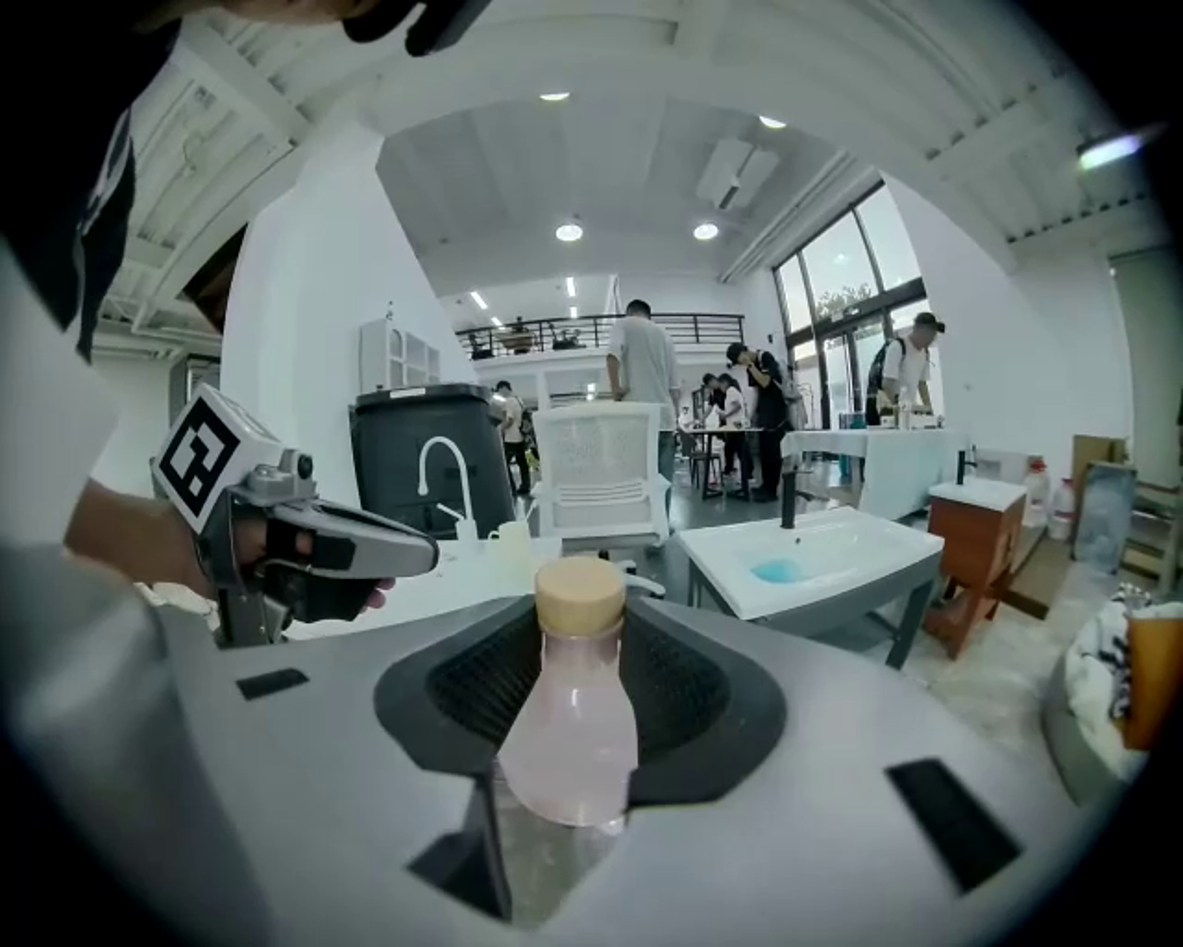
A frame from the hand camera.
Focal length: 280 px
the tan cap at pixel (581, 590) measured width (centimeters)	3
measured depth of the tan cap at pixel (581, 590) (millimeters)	97
